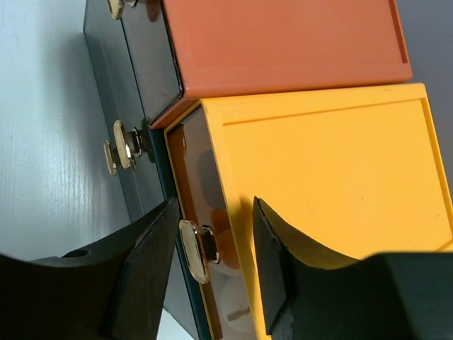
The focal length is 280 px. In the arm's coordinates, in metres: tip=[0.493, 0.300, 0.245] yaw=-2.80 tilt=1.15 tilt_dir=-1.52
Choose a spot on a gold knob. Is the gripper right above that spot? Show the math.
Gold knob: pixel (199, 240)
Spot straight below the gripper: (215, 205)
Error right in the picture ≈ -0.004 m
Error up in the picture ≈ -0.019 m
Picture right, in the arm's axes = (cos(yaw), sin(yaw)) = (cos(-2.80), sin(-2.80)) = (-0.942, -0.335)
Picture up, in the arm's axes = (-sin(yaw), cos(yaw)) = (0.335, -0.942)
Move = error right · picture right + error up · picture up = -0.004 · (-0.942, -0.335) + (-0.019) · (0.335, -0.942) = (-0.003, 0.019) m
Goal = tip + move = (0.493, 0.300) + (-0.003, 0.019) = (0.490, 0.319) m
Distance to move = √((-0.003)² + 0.019²) = 0.019 m
Lined up (within 0.02 m)? 0.019 < 0.02, so yes
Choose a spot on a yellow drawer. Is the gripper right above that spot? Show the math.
Yellow drawer: pixel (345, 161)
Spot straight below the gripper: (215, 205)
Error right in the picture ≈ 0.091 m
Error up in the picture ≈ 0.033 m
Picture right, in the arm's axes = (cos(yaw), sin(yaw)) = (cos(-2.80), sin(-2.80)) = (-0.942, -0.335)
Picture up, in the arm's axes = (-sin(yaw), cos(yaw)) = (0.335, -0.942)
Move = error right · picture right + error up · picture up = 0.091 · (-0.942, -0.335) + 0.033 · (0.335, -0.942) = (-0.075, -0.062) m
Goal = tip + move = (0.493, 0.300) + (-0.075, -0.062) = (0.418, 0.238) m
Distance to move = √((-0.075)² + (-0.062)²) = 0.097 m
Lined up (within 0.02 m)? 0.097 ≥ 0.02, so no
